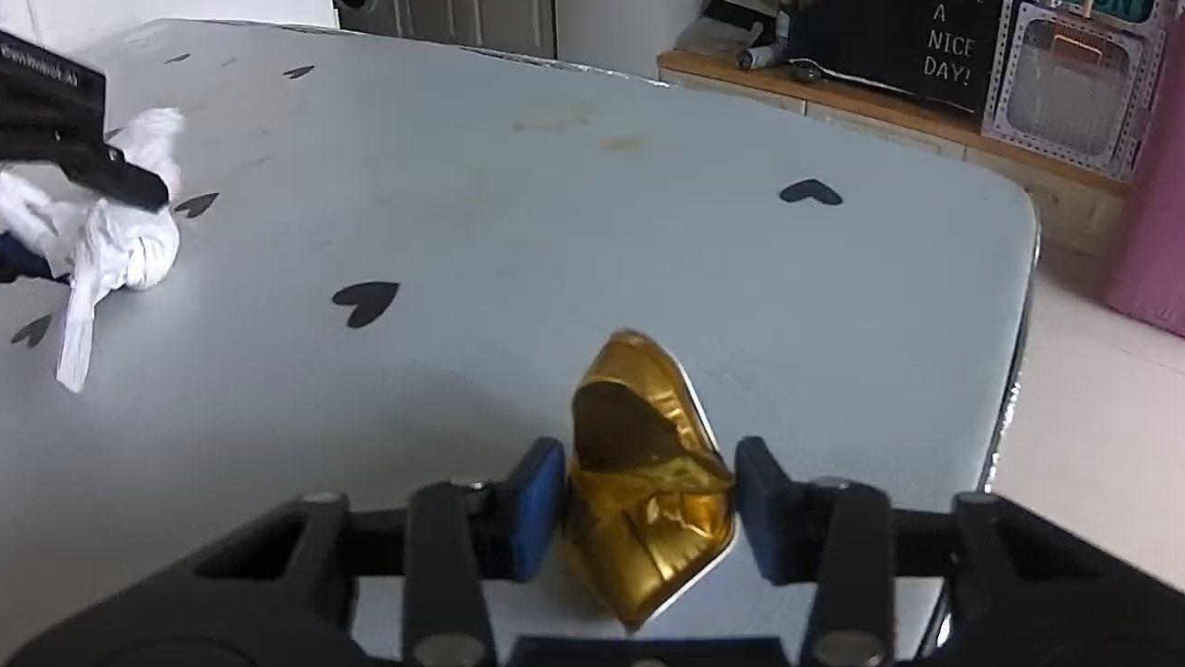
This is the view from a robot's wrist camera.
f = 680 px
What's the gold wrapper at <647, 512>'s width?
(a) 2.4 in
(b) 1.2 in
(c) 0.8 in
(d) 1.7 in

(b)

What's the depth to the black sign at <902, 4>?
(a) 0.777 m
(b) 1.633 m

(b)

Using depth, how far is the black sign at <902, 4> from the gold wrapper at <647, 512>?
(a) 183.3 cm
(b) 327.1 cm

(a)

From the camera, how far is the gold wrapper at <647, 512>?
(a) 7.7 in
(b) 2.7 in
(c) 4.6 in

(c)

